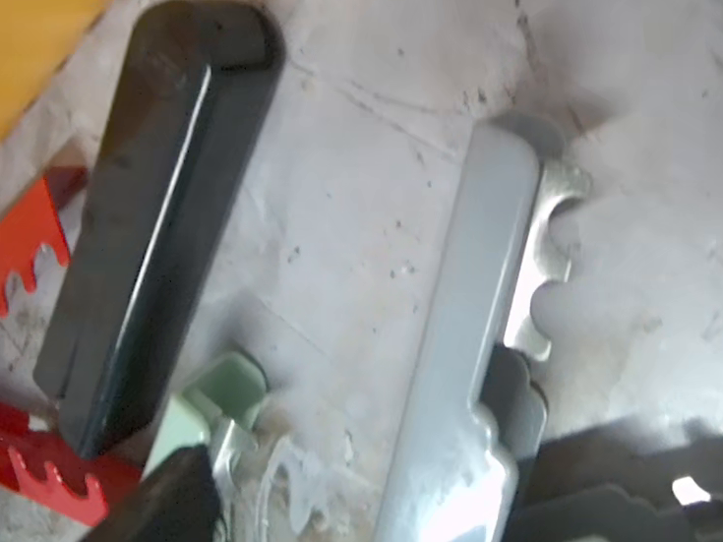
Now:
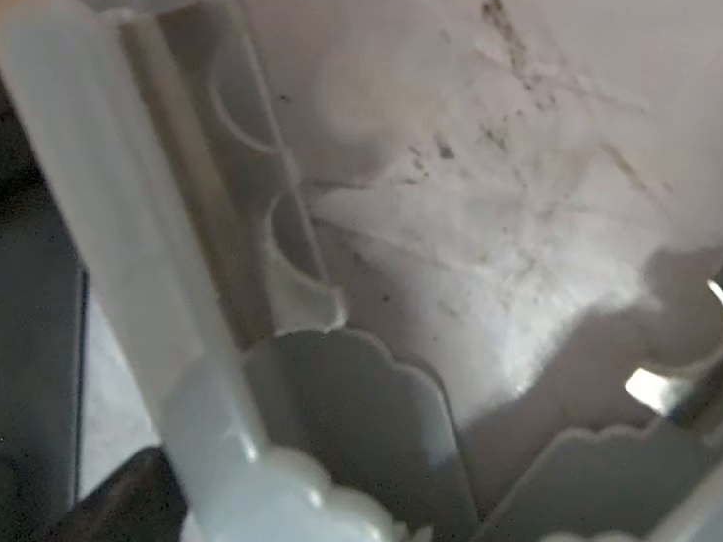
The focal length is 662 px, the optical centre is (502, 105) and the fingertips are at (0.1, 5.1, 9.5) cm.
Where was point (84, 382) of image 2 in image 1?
[229, 213]
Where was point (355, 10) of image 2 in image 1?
[451, 9]
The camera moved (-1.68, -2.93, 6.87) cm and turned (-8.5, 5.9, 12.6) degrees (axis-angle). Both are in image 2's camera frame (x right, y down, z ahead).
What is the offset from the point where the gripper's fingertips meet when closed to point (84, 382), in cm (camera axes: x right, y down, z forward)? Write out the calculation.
Match in image 1: (229, 213)
Lens distortion: small
With the camera's turn undone = (229, 213) rotated by (8.5, -5.9, -12.6) degrees = (173, 183)
Disparity in y = 183 − 382 = -199 px
Pixels from centre = 183 − 105 = 78 px
Depth = (focal length × move down − pixels from centre × move ahead) / disparity = (662 × (-2.93) − 78 × 6.87) / (-199) = (-1939.66 − 535.86) / (-199) = -2475.52 / (-199) = 12.4 cm
Right of the camera ≈ -7.8 cm
Down from the camera ≈ 4.9 cm
Offset = (right, down, depth) − fingertips = (-7.8, 4.9, 12.4) − (0.1, 5.1, 9.5) = (-7.9, -0.2, 2.9) cm
Is that point where the fingertips would close? no
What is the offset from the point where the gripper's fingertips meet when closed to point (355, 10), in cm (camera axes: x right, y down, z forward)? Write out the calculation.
Match in image 1: (451, 9)
Lens distortion: small
With the camera's turn undone = (451, 9) rotated by (8.5, -5.9, -12.6) degrees = (347, -74)
Disparity in y = -74 − 10 = -84 px
Pixels from centre = -74 − 105 = -179 px
Depth = (focal length × move down − pixels from centre × move ahead) / disparity = (662 × (-2.93) − (-179) × 6.87) / (-84) = (-1939.66 − (-1229.73)) / (-84) = -709.93 / (-84) = 8.5 cm
Right of the camera = (x − centre x) × depth / focal length = (355 − 502) × 8.5 / 662 = -1.9 cm
Down from the camera = (y − centre y) × depth / focal length = (10 − 105) × 8.5 / 662 = -1.2 cm
Offset = (right, down, depth) − fingertips = (-1.9, -1.2, 8.5) − (0.1, 5.1, 9.5) = (-2.0, -6.3, -1.0) cm
Is that point where the fingertips would close? no
